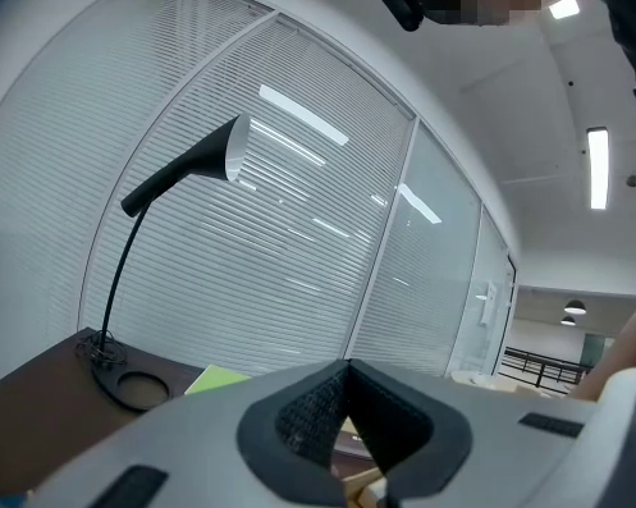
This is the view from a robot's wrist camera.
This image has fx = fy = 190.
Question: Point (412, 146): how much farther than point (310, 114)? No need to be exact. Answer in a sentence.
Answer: How much farther point (412, 146) is than point (310, 114) from the camera: 228 mm.

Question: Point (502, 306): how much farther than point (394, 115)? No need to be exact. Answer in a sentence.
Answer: How much farther point (502, 306) is than point (394, 115) from the camera: 924 mm.

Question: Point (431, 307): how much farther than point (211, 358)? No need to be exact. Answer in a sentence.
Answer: How much farther point (431, 307) is than point (211, 358) from the camera: 468 mm.

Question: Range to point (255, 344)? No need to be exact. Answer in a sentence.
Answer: In camera coordinates, point (255, 344) has a depth of 677 mm.

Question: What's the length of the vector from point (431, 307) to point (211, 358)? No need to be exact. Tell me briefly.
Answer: Straight-line distance, point (431, 307) to point (211, 358): 1218 mm.

